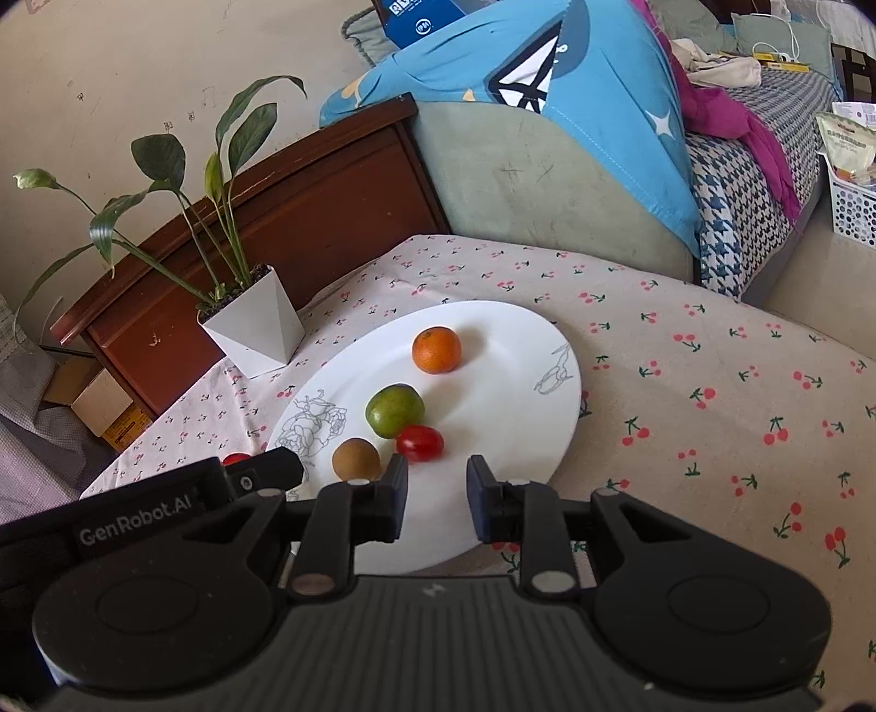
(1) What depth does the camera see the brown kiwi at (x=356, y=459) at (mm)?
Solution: About 199 millimetres from the camera.
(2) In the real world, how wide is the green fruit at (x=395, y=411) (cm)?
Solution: Something like 3.3 centimetres.
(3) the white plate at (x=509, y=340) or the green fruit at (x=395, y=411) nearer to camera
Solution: The green fruit is the nearer one.
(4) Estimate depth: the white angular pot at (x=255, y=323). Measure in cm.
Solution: The white angular pot at (x=255, y=323) sits about 34.9 centimetres away.
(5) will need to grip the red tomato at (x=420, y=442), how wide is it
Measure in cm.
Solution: roughly 2.5 centimetres
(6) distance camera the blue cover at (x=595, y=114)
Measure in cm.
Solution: Maybe 24.4 centimetres.
